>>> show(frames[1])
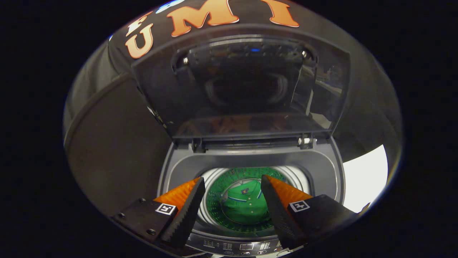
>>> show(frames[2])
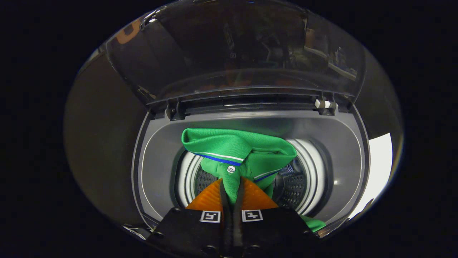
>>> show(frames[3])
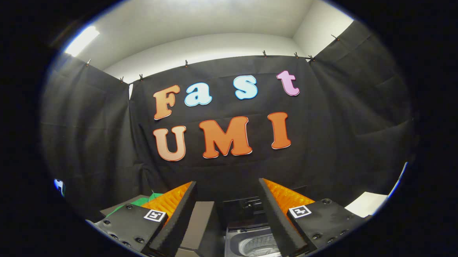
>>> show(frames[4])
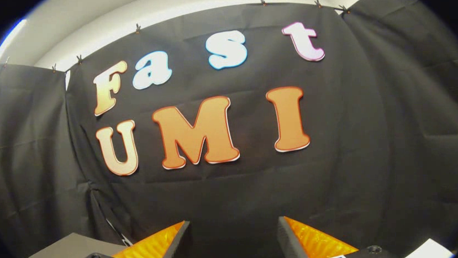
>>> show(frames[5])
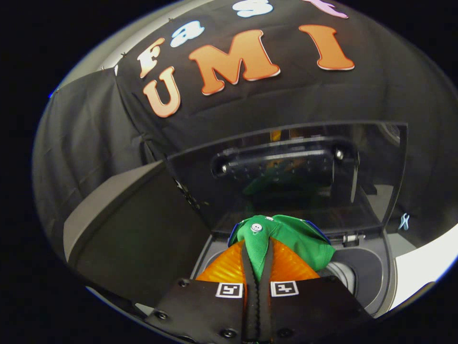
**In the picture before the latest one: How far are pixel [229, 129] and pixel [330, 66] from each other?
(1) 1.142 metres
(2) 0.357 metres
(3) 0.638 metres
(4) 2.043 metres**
3

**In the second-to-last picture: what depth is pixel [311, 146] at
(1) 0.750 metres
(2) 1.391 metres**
1

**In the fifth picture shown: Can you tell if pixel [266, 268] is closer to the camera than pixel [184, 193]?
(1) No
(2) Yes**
2

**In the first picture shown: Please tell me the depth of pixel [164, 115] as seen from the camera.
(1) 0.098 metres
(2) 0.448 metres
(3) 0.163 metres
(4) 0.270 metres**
4

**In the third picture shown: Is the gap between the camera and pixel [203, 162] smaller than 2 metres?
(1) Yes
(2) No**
1

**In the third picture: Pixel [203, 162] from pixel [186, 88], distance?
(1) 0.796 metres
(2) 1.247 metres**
1

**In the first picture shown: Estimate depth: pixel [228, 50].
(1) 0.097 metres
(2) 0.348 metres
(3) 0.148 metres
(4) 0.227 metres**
3

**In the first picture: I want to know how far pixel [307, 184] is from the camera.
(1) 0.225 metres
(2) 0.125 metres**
1

